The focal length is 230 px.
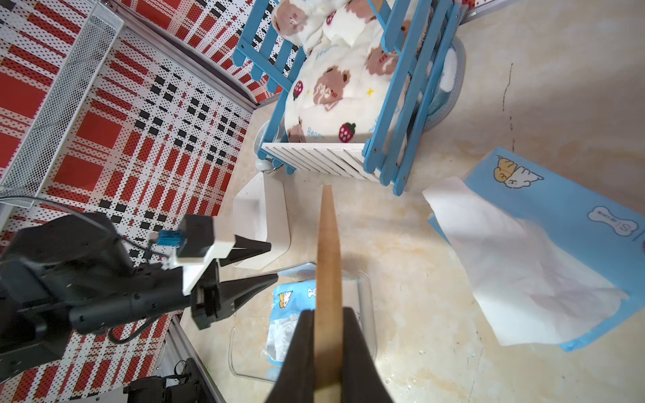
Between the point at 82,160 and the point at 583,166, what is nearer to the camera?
the point at 583,166

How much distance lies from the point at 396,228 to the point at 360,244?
6.4 centimetres

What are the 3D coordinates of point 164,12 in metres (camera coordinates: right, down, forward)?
(-0.422, -0.455, 0.591)

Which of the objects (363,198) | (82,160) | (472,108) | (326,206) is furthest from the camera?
(82,160)

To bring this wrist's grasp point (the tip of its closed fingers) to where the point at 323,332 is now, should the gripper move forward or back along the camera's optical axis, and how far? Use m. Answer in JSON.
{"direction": "back", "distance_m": 0.025}

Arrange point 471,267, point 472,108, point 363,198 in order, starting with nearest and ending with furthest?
point 471,267
point 472,108
point 363,198

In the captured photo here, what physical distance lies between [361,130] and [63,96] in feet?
2.341

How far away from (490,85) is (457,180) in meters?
0.194

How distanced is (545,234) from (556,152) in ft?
0.382

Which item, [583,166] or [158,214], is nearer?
[583,166]

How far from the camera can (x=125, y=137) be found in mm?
637

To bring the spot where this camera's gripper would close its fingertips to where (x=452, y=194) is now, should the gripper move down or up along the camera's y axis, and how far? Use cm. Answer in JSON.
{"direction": "up", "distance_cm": 5.4}

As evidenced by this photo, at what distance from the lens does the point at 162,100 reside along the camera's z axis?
2.265 feet

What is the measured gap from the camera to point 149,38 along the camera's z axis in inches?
25.37

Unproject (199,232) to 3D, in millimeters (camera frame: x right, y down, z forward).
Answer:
(-121, 31, 217)

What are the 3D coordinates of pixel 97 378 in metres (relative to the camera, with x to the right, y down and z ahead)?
(-0.647, 0.478, 0.640)

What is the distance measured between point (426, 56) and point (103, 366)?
105.9 cm

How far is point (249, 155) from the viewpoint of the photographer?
73.7cm

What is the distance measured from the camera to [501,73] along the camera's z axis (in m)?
0.302

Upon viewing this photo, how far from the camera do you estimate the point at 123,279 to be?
0.782ft

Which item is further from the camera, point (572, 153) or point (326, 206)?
point (572, 153)

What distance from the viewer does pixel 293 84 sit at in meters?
0.484

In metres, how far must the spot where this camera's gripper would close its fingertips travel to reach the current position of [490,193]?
0.204

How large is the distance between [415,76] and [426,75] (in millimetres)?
36

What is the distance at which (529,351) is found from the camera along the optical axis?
20.9cm

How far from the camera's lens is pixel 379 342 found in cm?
29.8

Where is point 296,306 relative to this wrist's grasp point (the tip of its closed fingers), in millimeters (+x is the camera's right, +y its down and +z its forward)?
(-39, 87, 212)
